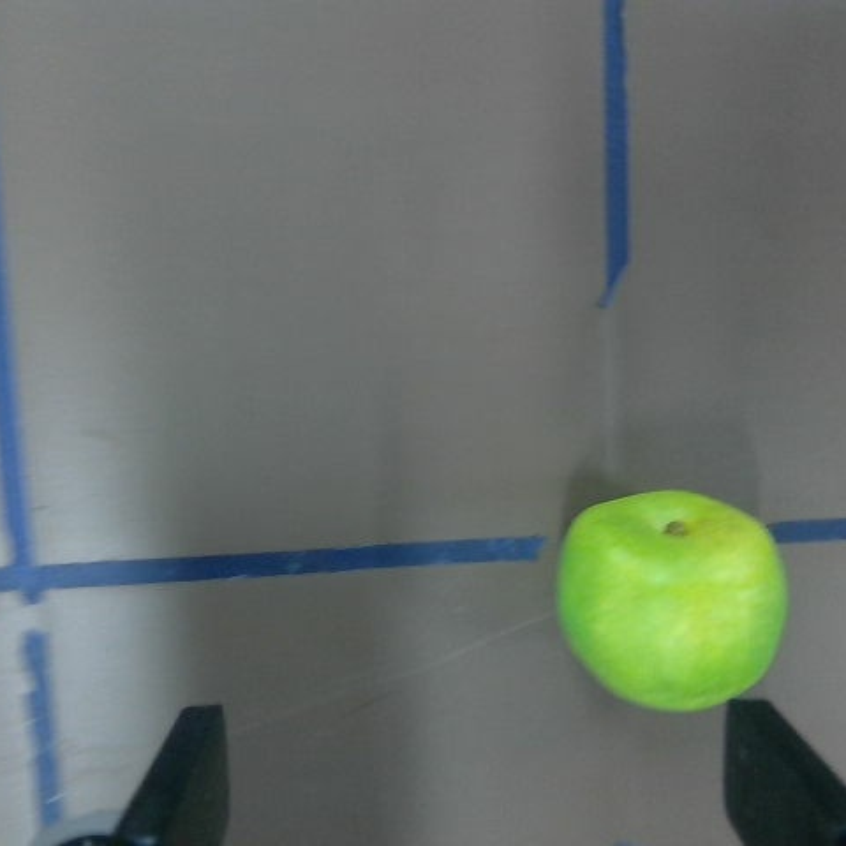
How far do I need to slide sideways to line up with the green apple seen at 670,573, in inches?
3.0 in to the right to line up with the green apple seen at 670,573.
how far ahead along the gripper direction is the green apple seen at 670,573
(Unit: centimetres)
That'd be 11.8 cm.
